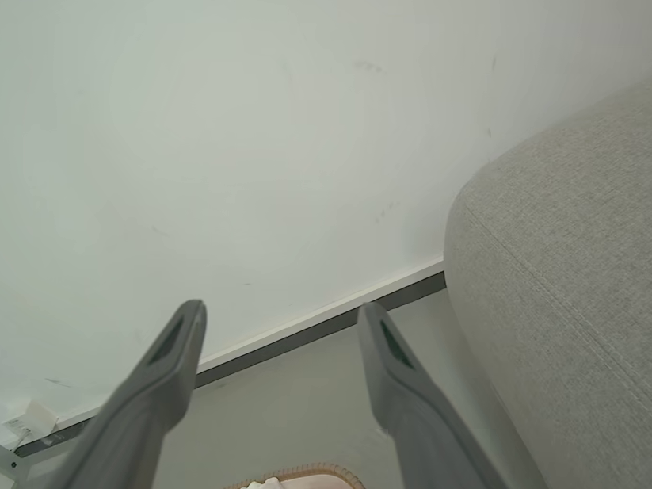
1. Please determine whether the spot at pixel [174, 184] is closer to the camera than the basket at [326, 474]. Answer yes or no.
No.
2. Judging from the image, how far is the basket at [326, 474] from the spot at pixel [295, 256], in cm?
39.3 cm.
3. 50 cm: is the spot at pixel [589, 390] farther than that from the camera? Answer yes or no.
No.
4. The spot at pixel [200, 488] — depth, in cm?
63.7 cm.
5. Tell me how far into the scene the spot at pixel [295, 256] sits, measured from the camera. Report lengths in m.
0.724 m.
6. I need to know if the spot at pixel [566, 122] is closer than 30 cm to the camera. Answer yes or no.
No.
